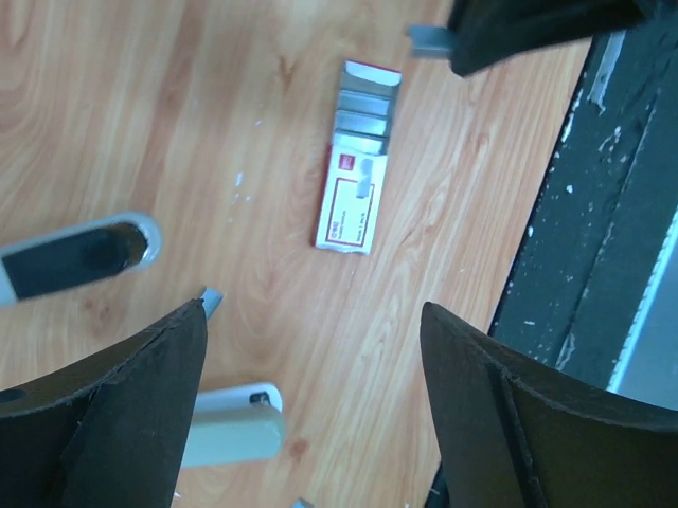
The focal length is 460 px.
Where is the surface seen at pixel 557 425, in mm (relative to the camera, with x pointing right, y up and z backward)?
(31, -25, -66)

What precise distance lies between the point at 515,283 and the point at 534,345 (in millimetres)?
55

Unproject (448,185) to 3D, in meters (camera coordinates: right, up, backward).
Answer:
(0.078, 0.049, -0.331)

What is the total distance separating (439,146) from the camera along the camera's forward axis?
325 mm

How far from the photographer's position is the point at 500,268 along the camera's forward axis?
0.35 m

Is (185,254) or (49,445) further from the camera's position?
(185,254)

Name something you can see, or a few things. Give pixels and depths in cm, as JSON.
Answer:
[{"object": "stapler", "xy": [13, 271], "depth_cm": 22.4}]

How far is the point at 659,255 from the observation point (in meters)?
0.38

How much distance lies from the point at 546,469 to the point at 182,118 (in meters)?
0.28

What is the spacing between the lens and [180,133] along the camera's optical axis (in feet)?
0.93

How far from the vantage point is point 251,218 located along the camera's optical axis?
0.30m

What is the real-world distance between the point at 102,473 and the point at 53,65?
0.889 ft

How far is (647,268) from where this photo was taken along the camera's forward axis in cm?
37.5

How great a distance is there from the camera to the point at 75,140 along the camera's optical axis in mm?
269

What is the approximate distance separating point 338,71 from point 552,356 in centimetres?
27.1

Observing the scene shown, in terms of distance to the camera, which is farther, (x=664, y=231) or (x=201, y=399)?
(x=664, y=231)

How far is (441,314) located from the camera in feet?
0.42

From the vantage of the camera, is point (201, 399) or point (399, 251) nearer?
point (201, 399)
